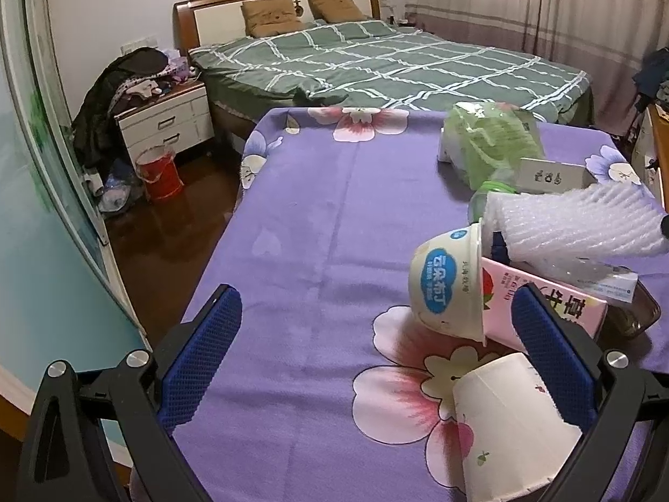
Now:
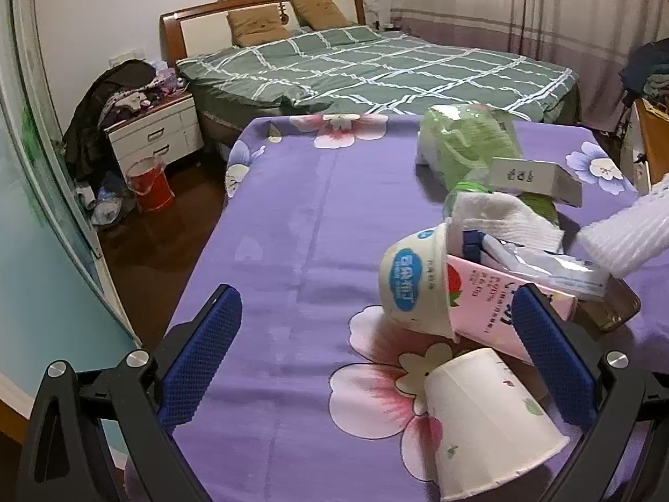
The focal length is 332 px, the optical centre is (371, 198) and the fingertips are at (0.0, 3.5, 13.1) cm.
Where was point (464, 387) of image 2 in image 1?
[497, 393]
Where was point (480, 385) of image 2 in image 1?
[513, 391]
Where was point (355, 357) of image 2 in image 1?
[379, 359]
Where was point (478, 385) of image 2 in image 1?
[511, 391]
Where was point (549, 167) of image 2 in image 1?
[577, 170]
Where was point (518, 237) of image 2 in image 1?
[549, 240]
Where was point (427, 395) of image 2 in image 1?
[457, 400]
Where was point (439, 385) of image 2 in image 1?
[471, 391]
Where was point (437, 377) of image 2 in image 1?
[469, 382]
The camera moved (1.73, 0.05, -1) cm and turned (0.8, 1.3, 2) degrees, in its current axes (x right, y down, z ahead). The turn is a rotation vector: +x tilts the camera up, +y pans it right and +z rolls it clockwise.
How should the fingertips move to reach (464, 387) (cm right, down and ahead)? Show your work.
Same point in image 1: (497, 393)
Lens distortion: too large to triangulate
Depth ~ 16.1 cm
Right of the camera ~ 5.3 cm
Down from the camera ~ 10.8 cm
Offset = (right, down, depth) - fingertips = (5.3, 10.8, 16.1) - (0.0, 3.5, 13.1) = (5.3, 7.3, 3.0) cm
Would the fingertips close on that exact spot? no
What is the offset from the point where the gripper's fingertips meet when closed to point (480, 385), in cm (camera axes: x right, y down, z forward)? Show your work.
Same point in image 1: (513, 391)
Lens distortion: too large to triangulate
Depth ~ 15.9 cm
Right of the camera ~ 6.2 cm
Down from the camera ~ 10.6 cm
Offset = (right, down, depth) - fingertips = (6.2, 10.6, 15.9) - (0.0, 3.5, 13.1) = (6.2, 7.1, 2.8) cm
Would the fingertips close on that exact spot? no
